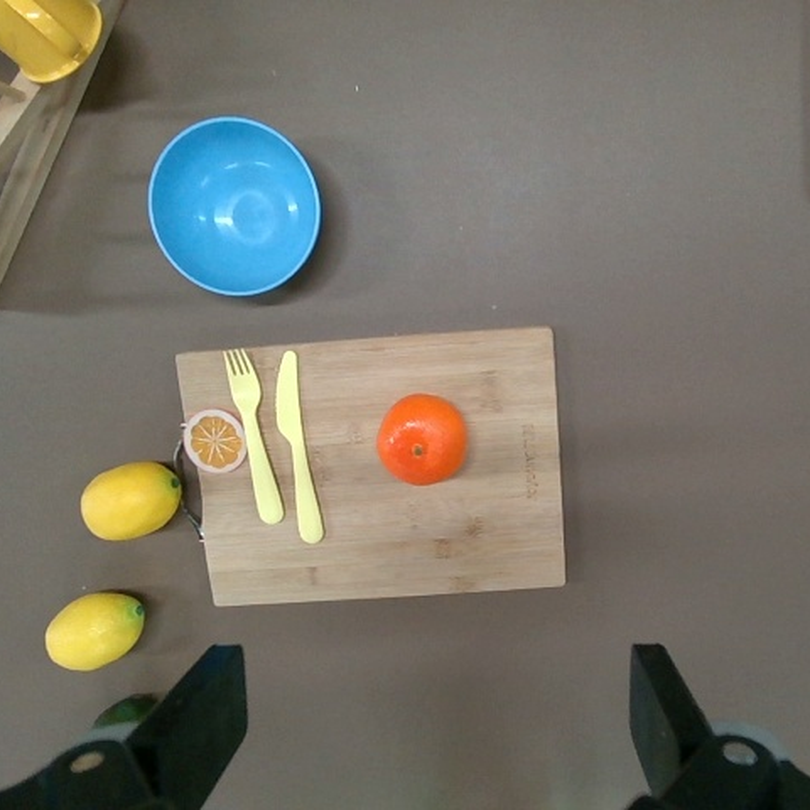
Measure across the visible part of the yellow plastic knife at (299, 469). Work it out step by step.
Actual size ≈ 16.8 cm
Edge pixels: (282, 357), (311, 542)
Size in the image = √((311 - 282)² + (542 - 357)²) = 187 px
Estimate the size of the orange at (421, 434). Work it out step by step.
Actual size ≈ 7.5 cm
Edge pixels: (421, 394), (421, 485)
Size in the image = 485 - 394 = 91 px
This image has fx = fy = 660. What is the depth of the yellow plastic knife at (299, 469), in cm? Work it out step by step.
Distance = focal length · actual size / size in the image = 660 · 16.8 / 187 = 59.3 cm
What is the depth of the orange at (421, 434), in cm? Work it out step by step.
Distance = focal length · actual size / size in the image = 660 · 7.5 / 91 = 54.4 cm
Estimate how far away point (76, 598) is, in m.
0.622
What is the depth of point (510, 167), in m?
0.550
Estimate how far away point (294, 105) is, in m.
0.542
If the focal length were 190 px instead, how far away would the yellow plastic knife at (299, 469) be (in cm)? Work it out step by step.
Distance = focal length · actual size / size in the image = 190 · 16.8 / 187 = 17.1 cm
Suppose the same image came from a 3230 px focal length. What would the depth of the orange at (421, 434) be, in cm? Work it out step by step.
Distance = focal length · actual size / size in the image = 3230 · 7.5 / 91 = 266.2 cm
